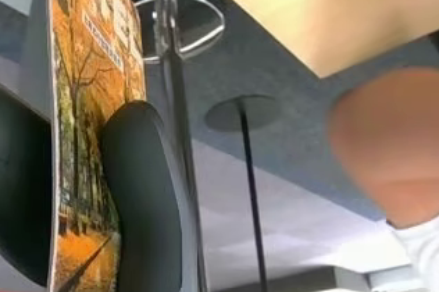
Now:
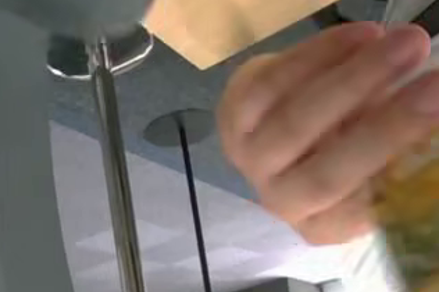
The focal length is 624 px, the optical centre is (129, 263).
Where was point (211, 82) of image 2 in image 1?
[278, 68]
